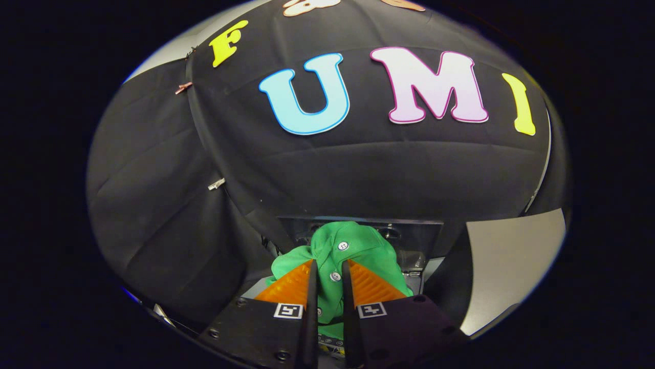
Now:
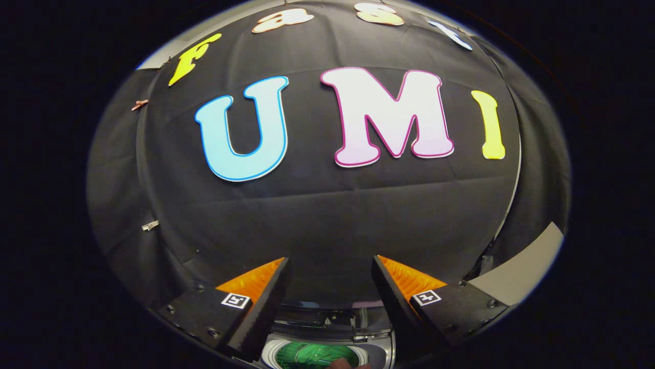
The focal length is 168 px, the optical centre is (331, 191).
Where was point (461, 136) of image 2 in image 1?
[494, 109]
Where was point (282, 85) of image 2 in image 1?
[337, 60]
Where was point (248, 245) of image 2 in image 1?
[313, 188]
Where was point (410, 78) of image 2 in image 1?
[446, 58]
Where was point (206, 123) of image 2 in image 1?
[273, 92]
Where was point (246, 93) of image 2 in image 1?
[307, 67]
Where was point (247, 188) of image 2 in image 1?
[316, 140]
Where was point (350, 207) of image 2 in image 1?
[401, 156]
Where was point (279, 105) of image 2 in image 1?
[338, 76]
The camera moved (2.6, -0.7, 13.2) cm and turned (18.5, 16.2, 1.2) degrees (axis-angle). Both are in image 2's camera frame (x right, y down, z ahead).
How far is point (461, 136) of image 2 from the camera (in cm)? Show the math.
Match in image 1: (494, 109)
Lens distortion: too large to triangulate
Depth ≈ 38.7 cm
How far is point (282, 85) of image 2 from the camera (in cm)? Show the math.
Match in image 1: (337, 60)
Lens distortion: too large to triangulate
Depth ≈ 36.7 cm
